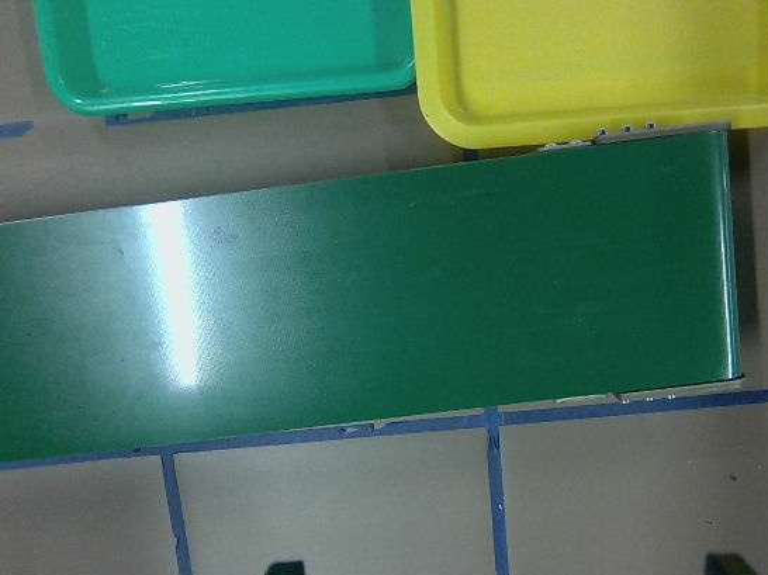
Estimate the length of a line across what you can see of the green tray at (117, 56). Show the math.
Real span ~ 23.9 cm
Edge pixels: (44, 56), (412, 56)
Span in the image = 412 - 44 = 368 px
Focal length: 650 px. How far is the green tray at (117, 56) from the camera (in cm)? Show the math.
Distance = focal length * real span / span in the image = 650 * 23.9 / 368 = 42.2 cm
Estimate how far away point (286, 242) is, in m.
0.397
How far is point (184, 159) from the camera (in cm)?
45.6
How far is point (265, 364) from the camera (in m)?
0.409
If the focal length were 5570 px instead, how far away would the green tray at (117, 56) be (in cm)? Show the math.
Distance = focal length * real span / span in the image = 5570 * 23.9 / 368 = 361.7 cm
